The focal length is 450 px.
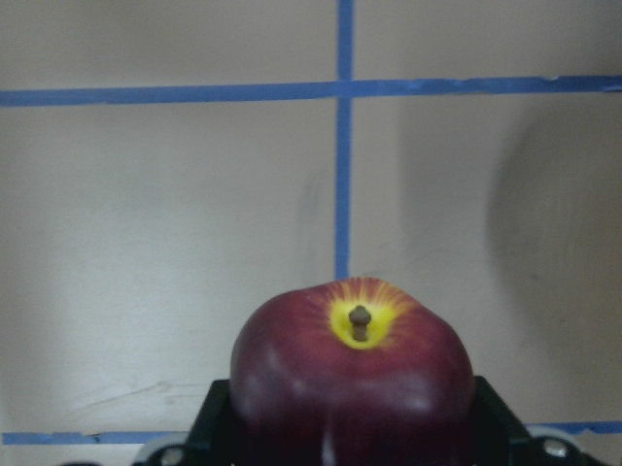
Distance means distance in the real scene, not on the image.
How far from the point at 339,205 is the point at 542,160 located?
0.428ft

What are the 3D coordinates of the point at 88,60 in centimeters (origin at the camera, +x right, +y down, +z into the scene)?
(-13.5, -10.5, 27.2)

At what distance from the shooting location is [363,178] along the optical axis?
28.5 centimetres

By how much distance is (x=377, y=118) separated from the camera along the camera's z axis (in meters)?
0.278

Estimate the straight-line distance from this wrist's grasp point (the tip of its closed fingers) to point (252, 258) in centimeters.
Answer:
15.1

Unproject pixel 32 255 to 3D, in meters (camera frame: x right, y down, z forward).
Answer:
(-0.185, 0.014, 0.297)

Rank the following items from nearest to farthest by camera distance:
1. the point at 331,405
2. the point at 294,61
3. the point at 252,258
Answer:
the point at 331,405 < the point at 294,61 < the point at 252,258

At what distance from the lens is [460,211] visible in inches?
11.38

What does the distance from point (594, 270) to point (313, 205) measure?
190mm

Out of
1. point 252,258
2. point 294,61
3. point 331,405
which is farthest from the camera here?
point 252,258

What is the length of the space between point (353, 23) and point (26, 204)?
0.235 m

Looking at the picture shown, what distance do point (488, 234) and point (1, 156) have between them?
31.5cm

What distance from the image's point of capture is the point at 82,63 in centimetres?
27.3

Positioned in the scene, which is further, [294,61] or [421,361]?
[294,61]

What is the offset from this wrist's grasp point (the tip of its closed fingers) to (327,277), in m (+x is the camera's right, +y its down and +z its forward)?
(-0.002, -0.030, 0.137)

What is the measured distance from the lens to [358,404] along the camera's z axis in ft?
0.406

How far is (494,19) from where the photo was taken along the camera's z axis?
0.875 ft

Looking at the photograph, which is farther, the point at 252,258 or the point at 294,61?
the point at 252,258

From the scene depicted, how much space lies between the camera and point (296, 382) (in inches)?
5.03

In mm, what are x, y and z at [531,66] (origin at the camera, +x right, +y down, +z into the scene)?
(133, -102, 273)

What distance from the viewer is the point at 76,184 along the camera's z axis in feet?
0.943

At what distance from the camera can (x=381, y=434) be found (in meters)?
0.122

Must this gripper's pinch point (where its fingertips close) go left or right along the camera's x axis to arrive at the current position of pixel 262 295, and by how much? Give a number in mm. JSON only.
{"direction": "left", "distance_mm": 45}

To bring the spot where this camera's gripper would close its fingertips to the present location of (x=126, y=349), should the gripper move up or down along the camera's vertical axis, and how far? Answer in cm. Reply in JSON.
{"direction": "down", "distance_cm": 2.2}

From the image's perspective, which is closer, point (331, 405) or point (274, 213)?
point (331, 405)

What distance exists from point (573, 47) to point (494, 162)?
82 mm

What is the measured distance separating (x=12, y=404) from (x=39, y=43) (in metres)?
0.247
